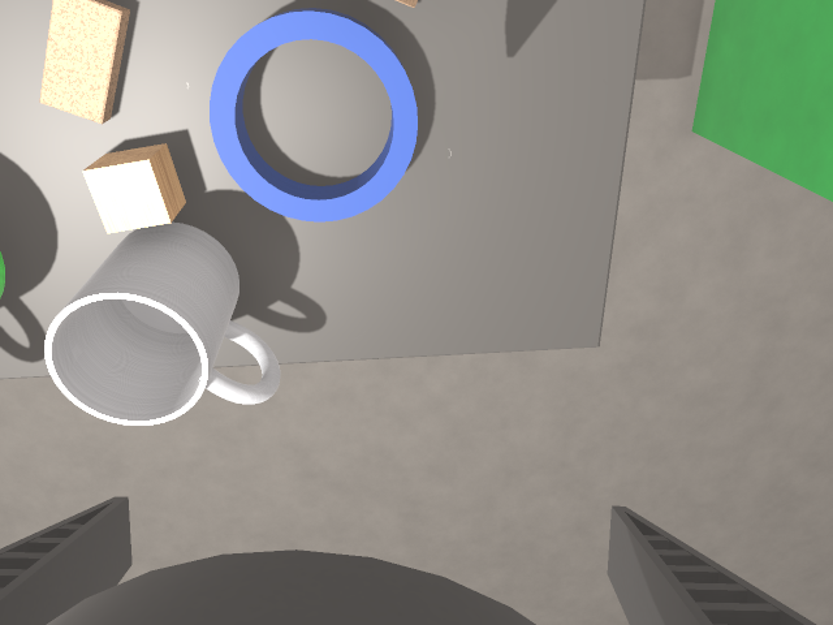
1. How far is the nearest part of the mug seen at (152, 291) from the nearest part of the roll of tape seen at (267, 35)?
0.04 m
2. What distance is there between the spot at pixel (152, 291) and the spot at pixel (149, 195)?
0.06 m
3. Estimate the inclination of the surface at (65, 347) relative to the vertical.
0°
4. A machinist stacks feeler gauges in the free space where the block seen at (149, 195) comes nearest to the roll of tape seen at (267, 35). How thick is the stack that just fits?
0.03 m
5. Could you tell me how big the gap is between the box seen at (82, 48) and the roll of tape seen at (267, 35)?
0.05 m
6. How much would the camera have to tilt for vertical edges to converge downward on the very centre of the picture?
28°
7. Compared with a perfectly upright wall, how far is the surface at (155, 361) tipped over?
0°
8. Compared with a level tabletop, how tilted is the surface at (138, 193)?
0°
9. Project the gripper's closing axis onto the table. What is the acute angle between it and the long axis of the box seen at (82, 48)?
69°
